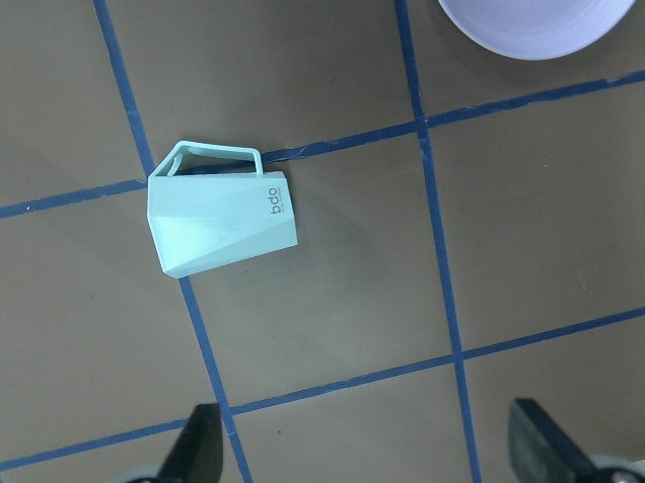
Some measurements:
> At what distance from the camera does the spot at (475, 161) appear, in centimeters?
43.5 centimeters
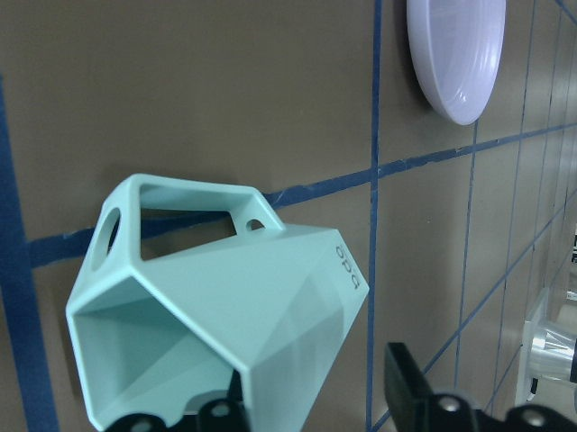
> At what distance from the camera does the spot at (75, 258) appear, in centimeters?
15.2 centimeters
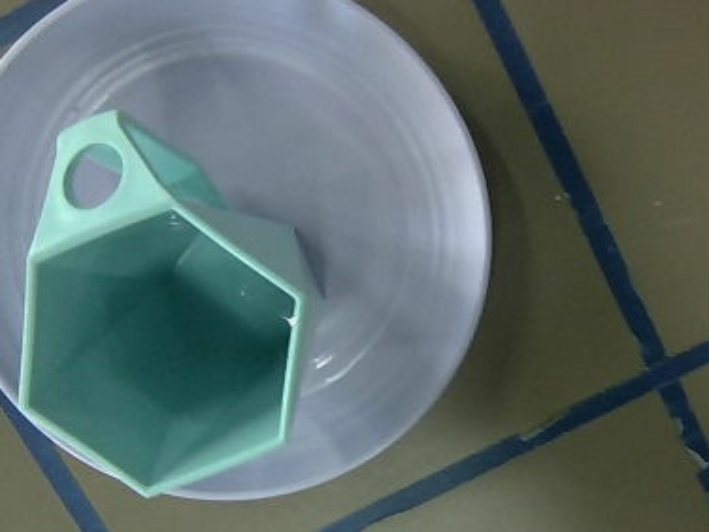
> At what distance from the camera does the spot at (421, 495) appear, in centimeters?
36.6 centimeters
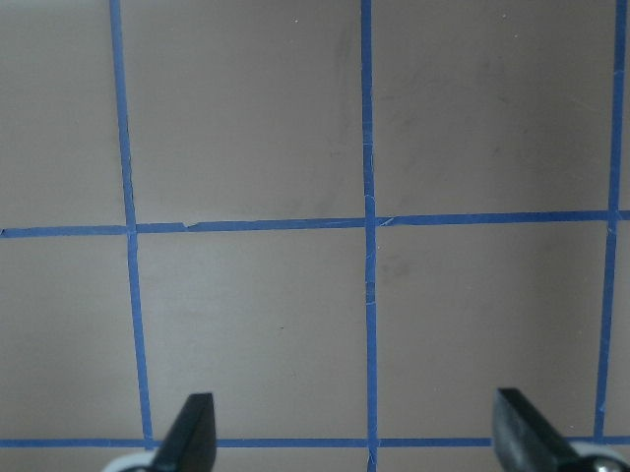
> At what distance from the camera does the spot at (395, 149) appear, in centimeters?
44.7 centimeters
